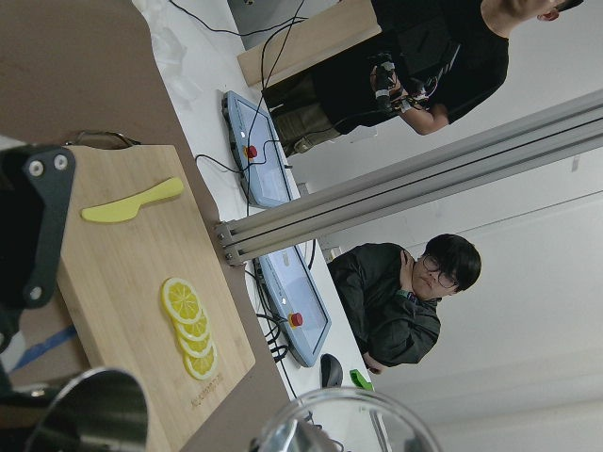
Tell me how far into the scene the spot at (239,274) sits, measured from the camera. Answer in m. Return JSON.
Answer:
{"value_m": 0.67}
Tell me how far into the scene the spot at (554,146) sits, measured from the camera. Answer in m. Return JSON.
Answer:
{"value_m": 0.50}
Tell me how far into the scene the spot at (497,310) sits, measured from the camera. Answer in m. Return JSON.
Answer:
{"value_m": 2.46}
Tell me how far into the scene the spot at (351,432) sits, measured from the camera. Answer in m. Return JSON.
Answer:
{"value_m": 0.29}
Tell me how far into the scene the spot at (373,329) sits, measured from the camera. Answer in m. Return JSON.
Answer:
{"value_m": 1.46}
Tell me how far into the scene the spot at (582,65) sits, measured from the camera. Answer in m. Return JSON.
Answer:
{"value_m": 2.11}
Give me the range from the camera to the spot at (542,258). Answer in m. Return JSON.
Answer:
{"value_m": 2.33}
